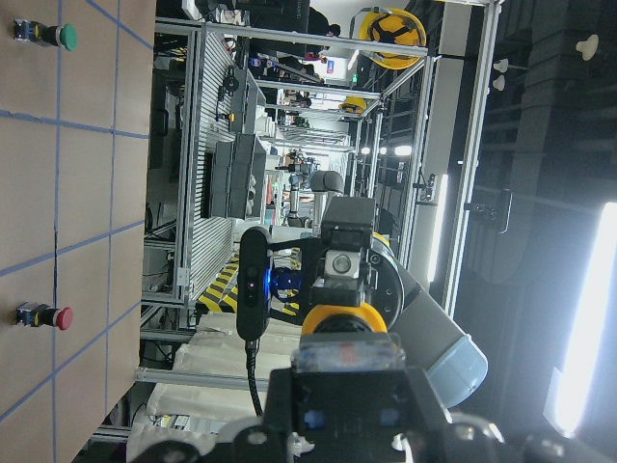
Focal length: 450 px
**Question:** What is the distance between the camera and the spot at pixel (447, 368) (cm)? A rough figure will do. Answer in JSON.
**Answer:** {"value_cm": 42}

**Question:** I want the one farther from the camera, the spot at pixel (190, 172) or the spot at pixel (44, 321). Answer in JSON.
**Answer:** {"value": "spot at pixel (190, 172)"}

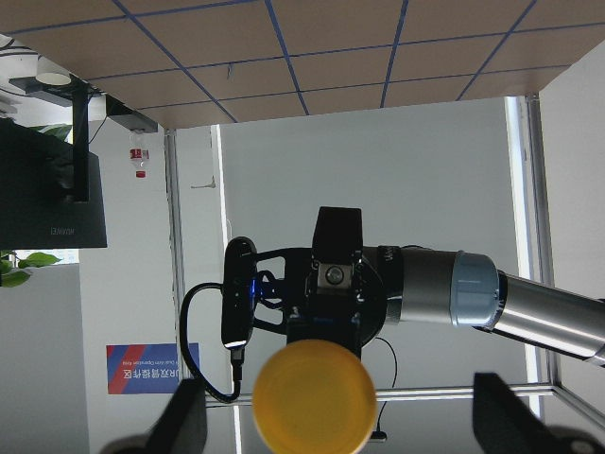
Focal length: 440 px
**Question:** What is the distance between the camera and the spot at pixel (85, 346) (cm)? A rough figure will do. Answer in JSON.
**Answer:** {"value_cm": 263}

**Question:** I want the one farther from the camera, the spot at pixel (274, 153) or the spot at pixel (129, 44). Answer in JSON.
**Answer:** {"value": "spot at pixel (274, 153)"}

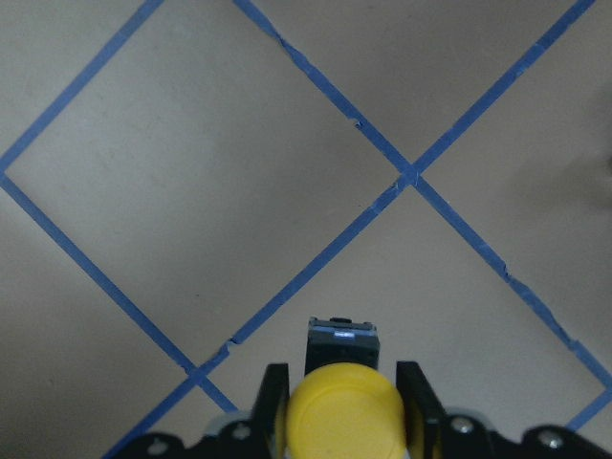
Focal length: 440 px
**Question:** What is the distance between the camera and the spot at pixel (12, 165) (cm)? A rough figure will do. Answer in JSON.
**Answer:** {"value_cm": 36}

